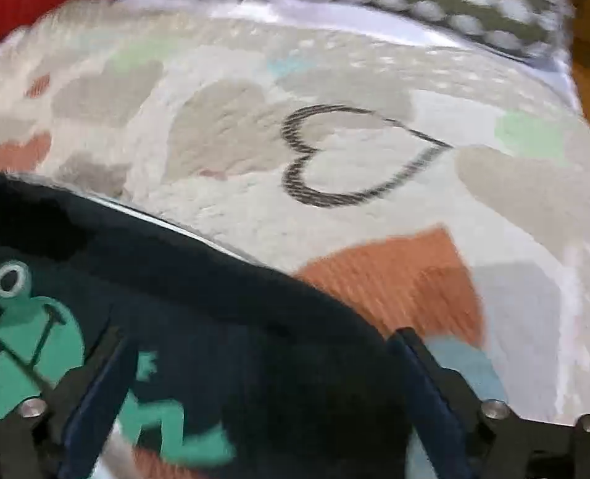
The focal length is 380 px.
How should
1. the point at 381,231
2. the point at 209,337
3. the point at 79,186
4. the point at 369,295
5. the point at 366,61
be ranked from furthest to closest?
the point at 366,61 > the point at 79,186 > the point at 381,231 > the point at 369,295 > the point at 209,337

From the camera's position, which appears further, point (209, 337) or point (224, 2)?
point (224, 2)

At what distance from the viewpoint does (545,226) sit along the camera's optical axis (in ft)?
0.738

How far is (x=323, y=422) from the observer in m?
0.152

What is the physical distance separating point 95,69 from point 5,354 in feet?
1.049

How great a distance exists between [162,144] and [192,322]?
16.1 cm

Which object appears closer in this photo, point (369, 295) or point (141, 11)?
point (369, 295)

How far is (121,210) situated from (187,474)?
15.1cm

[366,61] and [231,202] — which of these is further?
[366,61]

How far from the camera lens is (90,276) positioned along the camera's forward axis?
200 millimetres

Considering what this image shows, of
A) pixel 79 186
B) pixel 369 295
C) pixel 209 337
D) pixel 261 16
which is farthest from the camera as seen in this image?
pixel 261 16

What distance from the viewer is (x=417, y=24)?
39.6 centimetres

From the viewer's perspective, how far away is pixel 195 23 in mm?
412

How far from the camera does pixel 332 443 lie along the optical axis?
147 mm

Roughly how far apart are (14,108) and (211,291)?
362 millimetres

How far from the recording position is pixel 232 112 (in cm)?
30.0

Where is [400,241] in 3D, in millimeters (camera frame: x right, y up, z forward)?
(63, -2, 223)

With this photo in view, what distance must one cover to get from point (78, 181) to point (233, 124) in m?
0.134

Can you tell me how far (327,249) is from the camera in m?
0.224

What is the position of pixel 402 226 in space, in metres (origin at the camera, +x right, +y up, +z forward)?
(0.067, 0.007, 0.228)

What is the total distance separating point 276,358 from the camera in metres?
0.173

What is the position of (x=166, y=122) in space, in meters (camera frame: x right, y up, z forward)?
(-0.107, 0.099, 0.298)

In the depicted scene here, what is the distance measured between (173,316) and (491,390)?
0.173 metres
